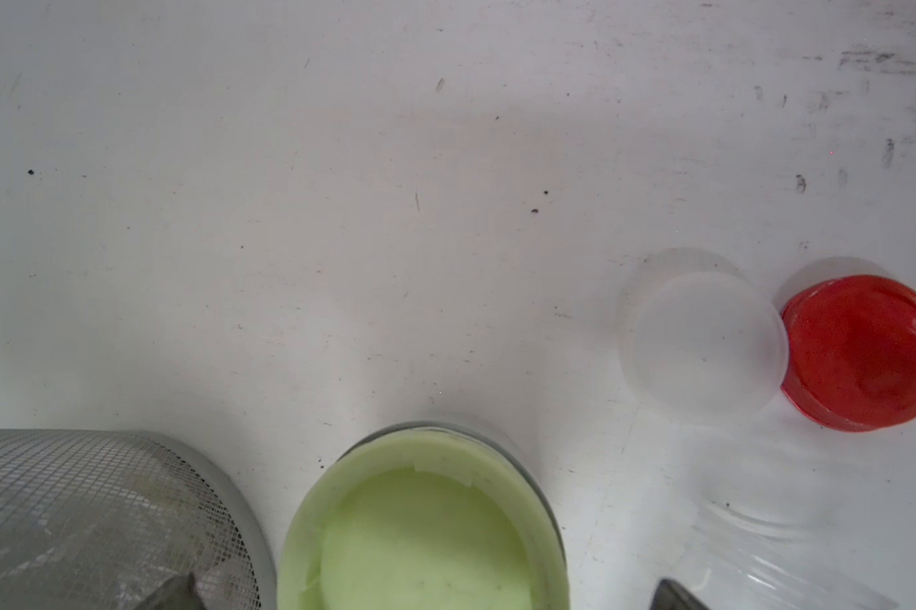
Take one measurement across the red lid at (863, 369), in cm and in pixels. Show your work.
Real size ≈ 6.4 cm
Edges: (863, 275), (864, 431)
Size in the image = sqrt((864 - 863)^2 + (431 - 275)^2) = 156 px
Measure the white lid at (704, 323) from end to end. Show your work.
Real size ≈ 7.7 cm
Edges: (684, 421), (719, 256)
Size in the image = sqrt((719 - 684)^2 + (421 - 256)^2) = 169 px
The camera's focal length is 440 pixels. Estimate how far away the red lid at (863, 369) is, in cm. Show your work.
Distance from the camera = focal length * real size / size in the image = 440 * 6.4 / 156 = 18.1 cm
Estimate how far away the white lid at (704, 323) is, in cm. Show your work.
Distance from the camera = focal length * real size / size in the image = 440 * 7.7 / 169 = 20.0 cm
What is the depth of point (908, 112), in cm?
21.1
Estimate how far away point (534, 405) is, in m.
0.224
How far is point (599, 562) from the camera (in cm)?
21.3
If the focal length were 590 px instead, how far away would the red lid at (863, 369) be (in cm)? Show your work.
Distance from the camera = focal length * real size / size in the image = 590 * 6.4 / 156 = 24.2 cm
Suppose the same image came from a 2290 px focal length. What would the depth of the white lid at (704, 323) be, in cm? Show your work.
Distance from the camera = focal length * real size / size in the image = 2290 * 7.7 / 169 = 104.3 cm
